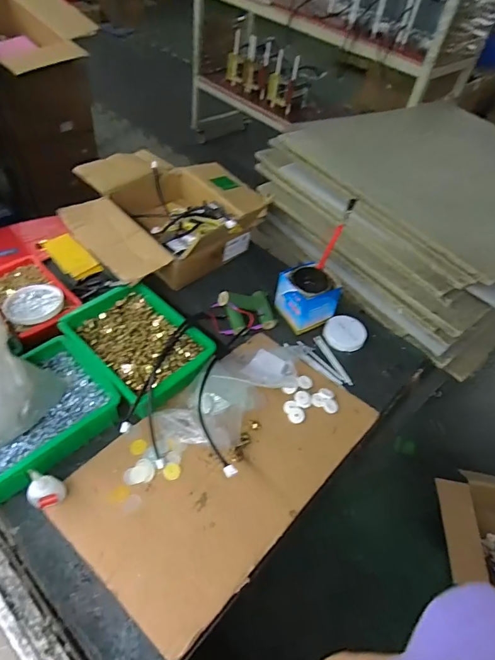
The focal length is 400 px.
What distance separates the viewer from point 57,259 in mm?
914

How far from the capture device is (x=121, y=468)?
0.634 meters

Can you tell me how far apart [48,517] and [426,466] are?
1333 mm

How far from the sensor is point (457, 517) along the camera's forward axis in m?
1.165

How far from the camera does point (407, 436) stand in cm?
153.4

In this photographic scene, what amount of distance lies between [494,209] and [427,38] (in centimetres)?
123.0

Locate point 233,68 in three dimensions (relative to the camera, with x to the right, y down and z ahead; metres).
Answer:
(-0.083, -1.526, 2.353)

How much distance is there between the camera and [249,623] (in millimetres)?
1025

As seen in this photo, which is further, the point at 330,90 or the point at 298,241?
the point at 330,90

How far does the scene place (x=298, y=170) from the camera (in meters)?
0.946

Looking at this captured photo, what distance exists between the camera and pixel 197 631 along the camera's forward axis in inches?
20.01

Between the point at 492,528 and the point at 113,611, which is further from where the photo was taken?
the point at 492,528

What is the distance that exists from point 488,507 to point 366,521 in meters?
0.397

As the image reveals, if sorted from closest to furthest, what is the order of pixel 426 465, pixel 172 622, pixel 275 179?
pixel 172 622, pixel 275 179, pixel 426 465

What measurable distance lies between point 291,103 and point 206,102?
0.605m

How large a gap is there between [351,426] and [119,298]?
505 mm

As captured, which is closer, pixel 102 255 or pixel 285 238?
pixel 102 255

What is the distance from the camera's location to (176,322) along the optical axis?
76.5cm

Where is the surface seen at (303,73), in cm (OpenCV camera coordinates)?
(30.3, -137.5, 216.7)

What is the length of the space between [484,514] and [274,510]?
3.596 ft

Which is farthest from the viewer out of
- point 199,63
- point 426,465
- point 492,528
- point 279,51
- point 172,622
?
point 199,63

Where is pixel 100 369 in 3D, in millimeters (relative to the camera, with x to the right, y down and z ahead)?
(-248, 66, 680)

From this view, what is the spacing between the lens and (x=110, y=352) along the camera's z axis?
0.726m
